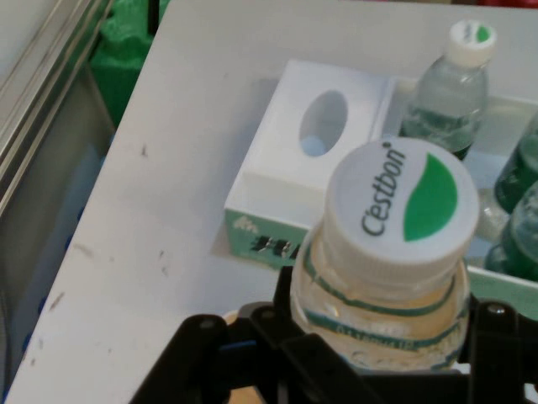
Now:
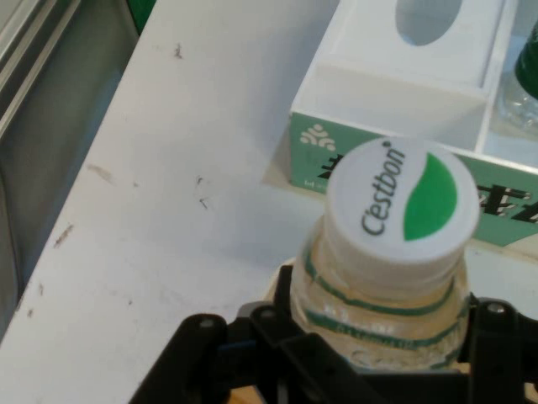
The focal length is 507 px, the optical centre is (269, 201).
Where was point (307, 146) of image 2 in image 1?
[238, 230]
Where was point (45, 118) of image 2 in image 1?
[33, 197]
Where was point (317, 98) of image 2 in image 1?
[246, 193]
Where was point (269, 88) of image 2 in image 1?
[215, 178]
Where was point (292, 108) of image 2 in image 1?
[226, 205]
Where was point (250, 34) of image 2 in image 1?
[201, 134]
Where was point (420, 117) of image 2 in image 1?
[317, 207]
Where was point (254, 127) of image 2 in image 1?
[203, 210]
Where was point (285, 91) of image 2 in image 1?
[227, 180]
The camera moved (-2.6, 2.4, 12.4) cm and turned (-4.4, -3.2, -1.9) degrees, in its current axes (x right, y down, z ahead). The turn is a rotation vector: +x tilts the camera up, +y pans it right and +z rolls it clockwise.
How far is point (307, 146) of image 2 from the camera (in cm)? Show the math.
In image 1: (238, 230)
Lens distortion: small
With the camera's turn undone = (238, 230) rotated by (4.4, 3.2, 1.9) degrees = (266, 190)
Parallax in y = 190 - 146 = 44 px
Pixels from centre = 190 - 201 = -11 px
Depth = (focal length × move down - pixels from centre × move ahead) / parallax = (507 × 2.4 - (-11) × 12.4) / 44 = (1216.8 - (-136.4)) / 44 = 1353.2 / 44 = 30.8 cm
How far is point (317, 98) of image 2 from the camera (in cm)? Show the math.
In image 1: (246, 193)
Lens distortion: small
With the camera's turn undone = (246, 193) rotated by (4.4, 3.2, 1.9) degrees = (275, 154)
Parallax in y = 154 - 98 = 56 px
Pixels from centre = 154 - 201 = -47 px
Depth = (focal length × move down - pixels from centre × move ahead) / parallax = (507 × 2.4 - (-47) × 12.4) / 56 = (1216.8 - (-582.8)) / 56 = 1799.6 / 56 = 32.1 cm
